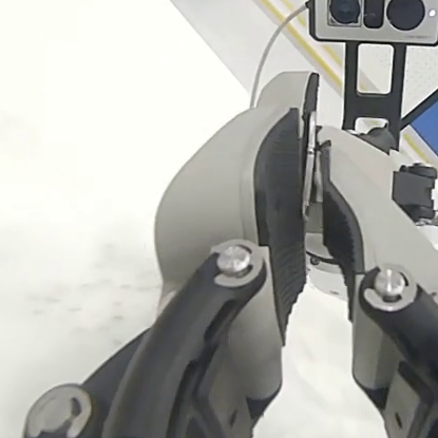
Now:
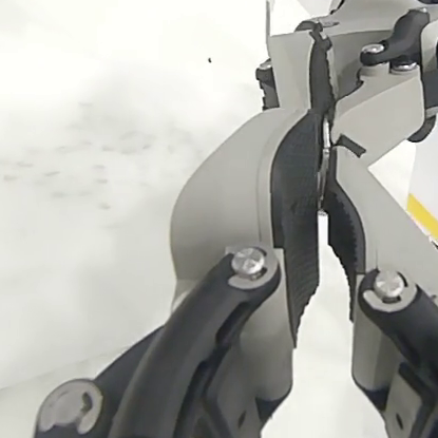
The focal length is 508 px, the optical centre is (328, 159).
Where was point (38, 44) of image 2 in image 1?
[74, 191]
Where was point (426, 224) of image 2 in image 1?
hidden
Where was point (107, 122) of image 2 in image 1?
[125, 262]
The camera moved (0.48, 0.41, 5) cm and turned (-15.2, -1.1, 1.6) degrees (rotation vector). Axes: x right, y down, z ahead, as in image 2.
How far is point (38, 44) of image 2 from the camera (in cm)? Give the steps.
Match in image 1: (74, 191)
Lens distortion: too large to triangulate
Depth ~ 32.9 cm
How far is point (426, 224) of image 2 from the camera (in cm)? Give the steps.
Match in image 1: hidden, so can't triangulate
Depth ~ 201.8 cm
